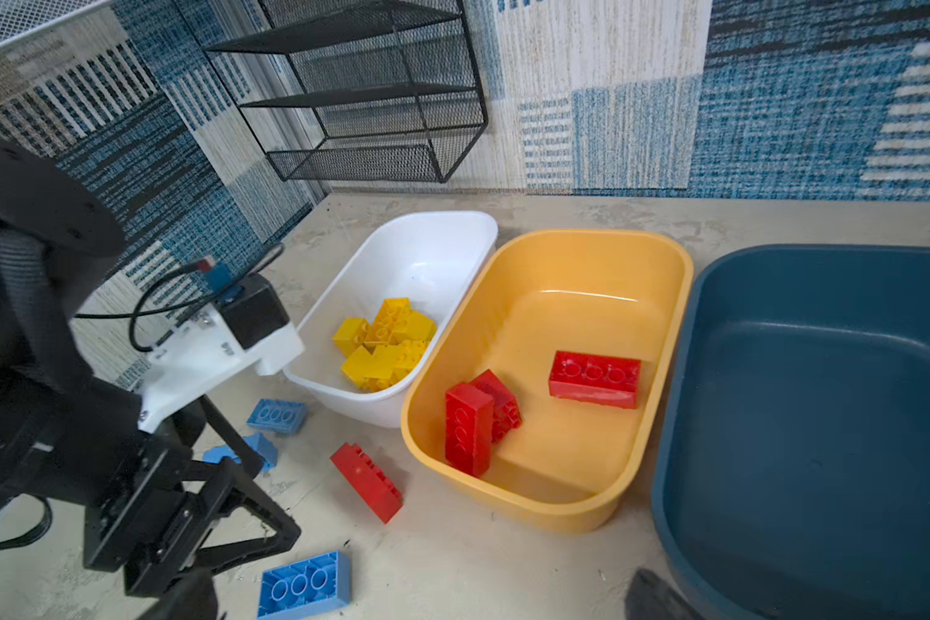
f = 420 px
Q: Toward which side of the frame must the orange tub @ 574,290 be moved to get to the blue brick @ 303,588? Say left or right.
A: left
Q: Hey, quick question: would the blue brick @ 303,588 be narrow enough for the gripper if the fingers open to 70 millimetres? Reply YES or NO.
A: YES
Q: To reach the orange tub @ 574,290, which vertical direction in the picture must the blue brick @ 303,588 travel?
A: up
